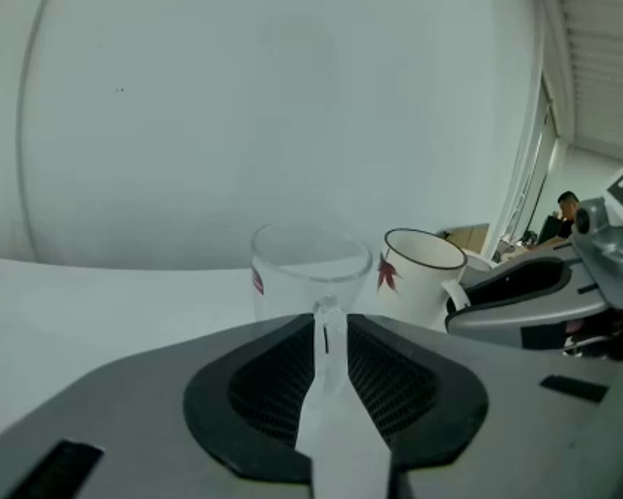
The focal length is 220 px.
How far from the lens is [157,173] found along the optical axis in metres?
0.285

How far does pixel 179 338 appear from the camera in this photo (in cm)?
17.9

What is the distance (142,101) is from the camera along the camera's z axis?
0.226 metres

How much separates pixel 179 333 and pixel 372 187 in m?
0.455

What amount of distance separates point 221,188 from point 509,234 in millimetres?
3487

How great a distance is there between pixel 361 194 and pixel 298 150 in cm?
18.8

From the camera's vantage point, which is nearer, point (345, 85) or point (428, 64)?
point (345, 85)

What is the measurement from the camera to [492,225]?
106.7 cm

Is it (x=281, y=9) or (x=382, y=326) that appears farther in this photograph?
(x=281, y=9)

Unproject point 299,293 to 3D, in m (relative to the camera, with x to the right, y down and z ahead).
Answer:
(-0.007, 0.026, 0.130)

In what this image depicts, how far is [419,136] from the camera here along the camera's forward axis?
487mm

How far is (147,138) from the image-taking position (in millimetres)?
254

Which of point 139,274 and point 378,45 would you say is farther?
point 378,45

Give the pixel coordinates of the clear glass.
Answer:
(308,271)

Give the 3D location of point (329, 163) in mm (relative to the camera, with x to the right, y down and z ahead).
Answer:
(34, -166, 408)

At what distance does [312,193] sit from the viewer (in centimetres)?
42.4

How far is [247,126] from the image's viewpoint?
31.1cm

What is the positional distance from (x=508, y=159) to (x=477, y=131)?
0.511 metres
